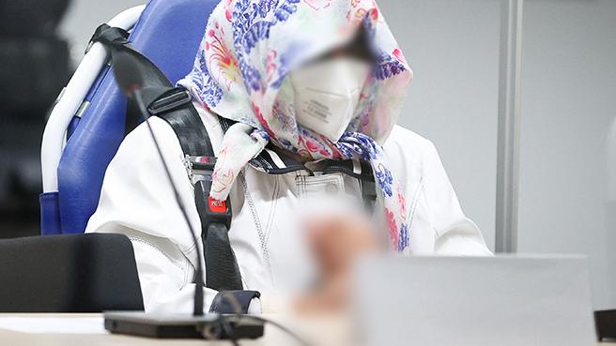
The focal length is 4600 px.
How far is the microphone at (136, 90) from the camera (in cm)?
466.7
